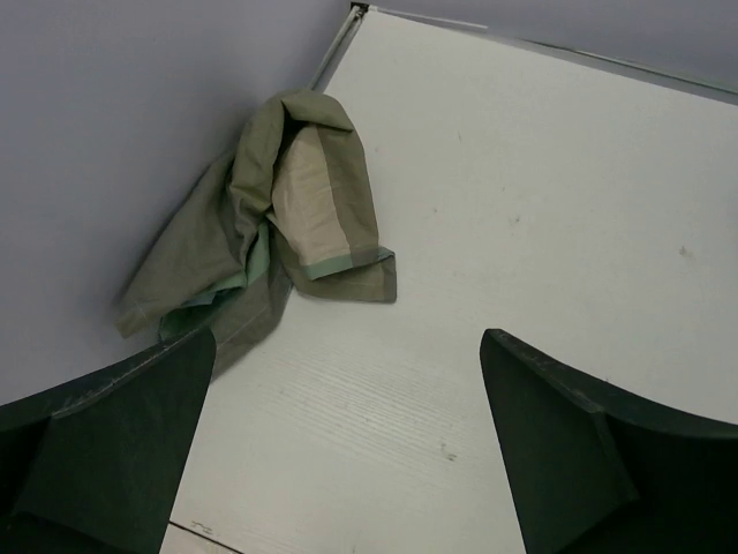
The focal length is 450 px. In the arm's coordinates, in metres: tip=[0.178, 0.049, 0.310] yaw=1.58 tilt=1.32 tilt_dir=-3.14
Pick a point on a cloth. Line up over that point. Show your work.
Cloth: at (278, 216)
Spot straight below the gripper: (358, 436)
Error right in the picture ≈ -0.079 m
Error up in the picture ≈ 0.198 m
Picture right, in the arm's axes = (cos(yaw), sin(yaw)) = (cos(1.58), sin(1.58)) = (-0.009, 1.000)
Picture up, in the arm's axes = (-sin(yaw), cos(yaw)) = (-1.000, -0.009)
Move = error right × picture right + error up × picture up = -0.079 × (-0.009, 1.000) + 0.198 × (-1.000, -0.009) = (-0.197, -0.081) m
Target = tip + move = (0.178, 0.049) + (-0.197, -0.081) = (-0.019, -0.032) m
Length of the move = √((-0.197)² + (-0.081)²) = 0.213 m
Already lined up (within 0.02 m)? 0.213 ≥ 0.02, so no
